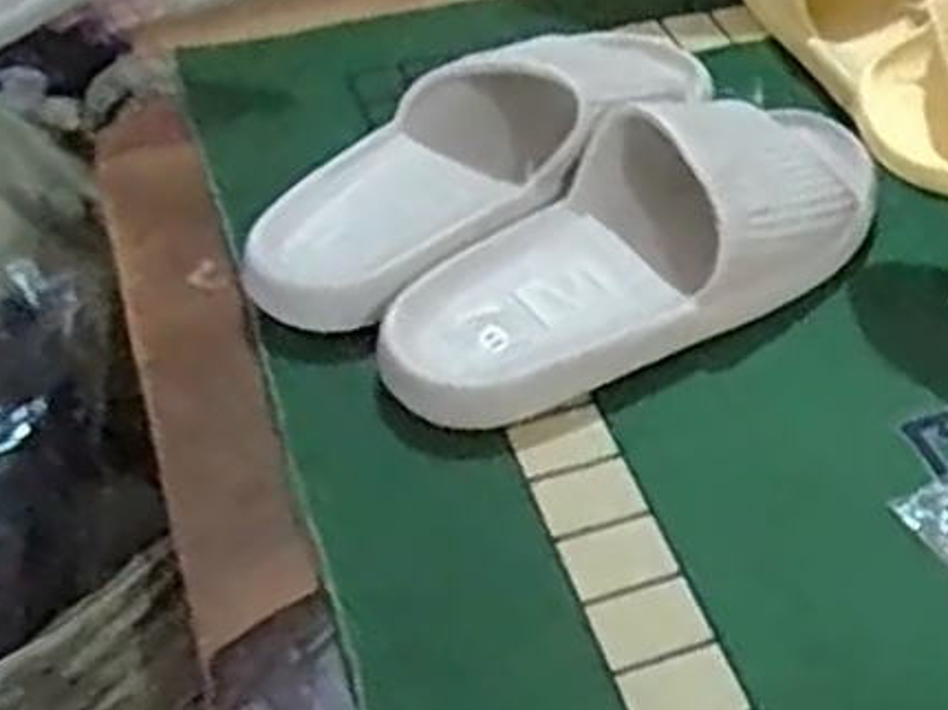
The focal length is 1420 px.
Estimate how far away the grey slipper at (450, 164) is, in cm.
68.1
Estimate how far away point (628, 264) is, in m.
0.602
